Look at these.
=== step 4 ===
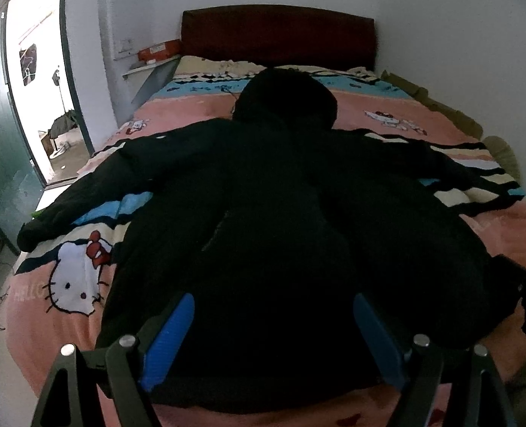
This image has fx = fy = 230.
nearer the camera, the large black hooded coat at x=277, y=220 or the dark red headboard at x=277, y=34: The large black hooded coat.
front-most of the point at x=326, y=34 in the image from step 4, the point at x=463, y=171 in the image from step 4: The point at x=463, y=171 in the image from step 4.
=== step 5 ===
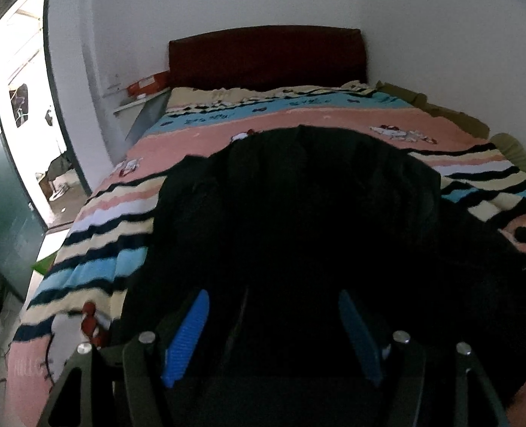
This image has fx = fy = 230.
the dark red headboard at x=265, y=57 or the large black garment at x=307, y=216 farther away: The dark red headboard.
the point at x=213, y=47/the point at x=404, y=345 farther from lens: The point at x=213, y=47.
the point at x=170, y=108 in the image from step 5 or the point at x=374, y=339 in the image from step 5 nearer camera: The point at x=374, y=339 in the image from step 5.
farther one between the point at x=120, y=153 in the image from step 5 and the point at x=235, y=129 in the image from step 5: The point at x=120, y=153 in the image from step 5.
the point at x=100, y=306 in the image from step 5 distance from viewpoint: 240mm.
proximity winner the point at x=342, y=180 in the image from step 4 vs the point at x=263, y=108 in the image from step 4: The point at x=342, y=180 in the image from step 4.
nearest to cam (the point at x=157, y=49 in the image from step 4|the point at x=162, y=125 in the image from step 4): The point at x=162, y=125 in the image from step 4.
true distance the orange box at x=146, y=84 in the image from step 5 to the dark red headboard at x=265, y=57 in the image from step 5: 828mm.
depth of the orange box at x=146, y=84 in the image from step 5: 1239mm.
